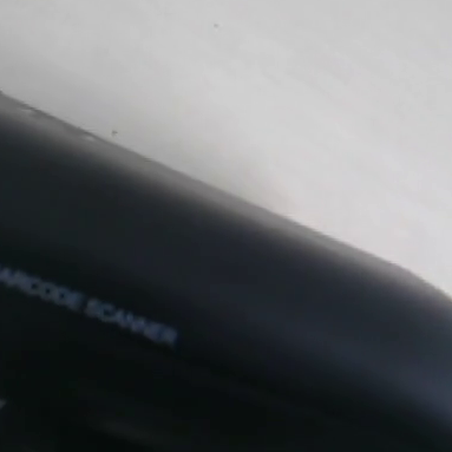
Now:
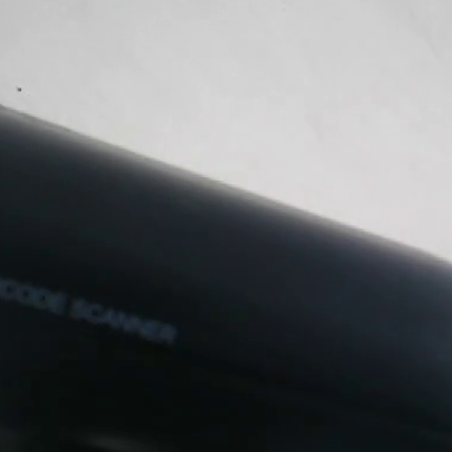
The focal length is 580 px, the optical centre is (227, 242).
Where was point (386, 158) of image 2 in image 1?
out of view
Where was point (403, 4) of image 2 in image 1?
out of view
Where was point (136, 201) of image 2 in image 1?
moved
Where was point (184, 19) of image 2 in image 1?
out of view
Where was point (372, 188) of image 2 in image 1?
out of view
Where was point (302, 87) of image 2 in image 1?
out of view
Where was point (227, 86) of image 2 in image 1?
out of view
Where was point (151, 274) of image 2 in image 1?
moved
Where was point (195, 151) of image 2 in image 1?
[423, 12]
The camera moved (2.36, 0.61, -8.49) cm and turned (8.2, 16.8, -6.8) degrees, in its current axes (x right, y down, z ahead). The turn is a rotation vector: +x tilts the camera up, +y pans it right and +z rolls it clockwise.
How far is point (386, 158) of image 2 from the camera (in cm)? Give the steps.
Same point in image 1: out of view, so can't triangulate
Depth by eye ~ 31.4 cm
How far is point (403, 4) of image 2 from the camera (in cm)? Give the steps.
Same point in image 1: out of view, so can't triangulate
Depth by eye ~ 32.9 cm
